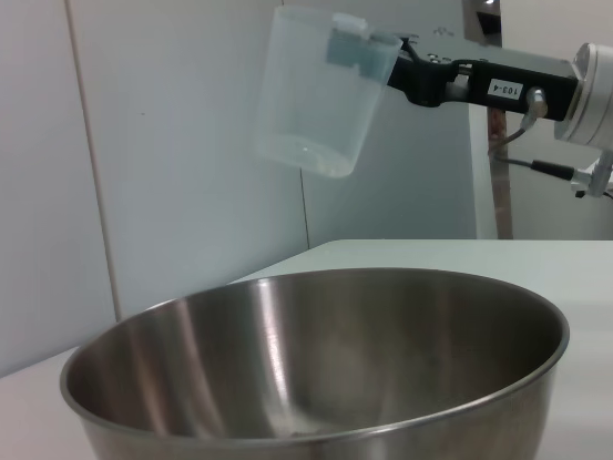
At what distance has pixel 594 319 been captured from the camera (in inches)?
22.03

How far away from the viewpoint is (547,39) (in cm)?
260.5

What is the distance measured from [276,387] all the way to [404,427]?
0.188 meters

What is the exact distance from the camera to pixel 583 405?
411 millimetres

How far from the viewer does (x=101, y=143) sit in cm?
66.8

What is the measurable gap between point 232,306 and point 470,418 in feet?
0.655

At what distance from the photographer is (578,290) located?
64.7cm

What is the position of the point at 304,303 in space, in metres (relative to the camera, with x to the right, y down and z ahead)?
(-0.001, 0.045, 0.414)

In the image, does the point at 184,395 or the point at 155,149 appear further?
the point at 155,149

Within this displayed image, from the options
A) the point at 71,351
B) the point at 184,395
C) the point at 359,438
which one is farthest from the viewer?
the point at 71,351

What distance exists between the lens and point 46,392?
519 mm

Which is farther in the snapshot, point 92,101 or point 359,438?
point 92,101

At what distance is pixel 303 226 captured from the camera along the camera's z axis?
3.216ft

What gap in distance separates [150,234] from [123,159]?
8.5 centimetres

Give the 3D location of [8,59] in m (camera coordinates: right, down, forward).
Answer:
(-0.257, -0.148, 0.583)

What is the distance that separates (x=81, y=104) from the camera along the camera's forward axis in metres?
0.649

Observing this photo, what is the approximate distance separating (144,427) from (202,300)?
3.30 inches

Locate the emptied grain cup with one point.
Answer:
(318, 91)
